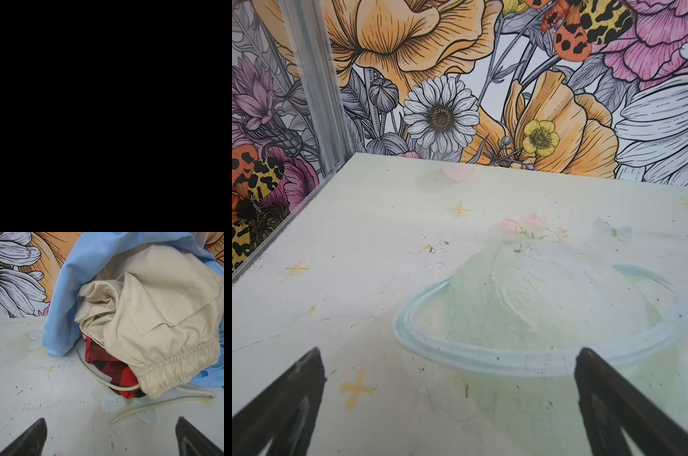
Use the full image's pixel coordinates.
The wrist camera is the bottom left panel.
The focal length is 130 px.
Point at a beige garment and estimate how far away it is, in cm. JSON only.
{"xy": [160, 318], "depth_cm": 17.0}
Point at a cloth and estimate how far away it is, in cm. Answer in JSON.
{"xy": [110, 365], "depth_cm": 22.5}
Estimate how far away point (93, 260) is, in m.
0.158
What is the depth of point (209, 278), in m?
0.173
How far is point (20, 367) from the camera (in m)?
0.260
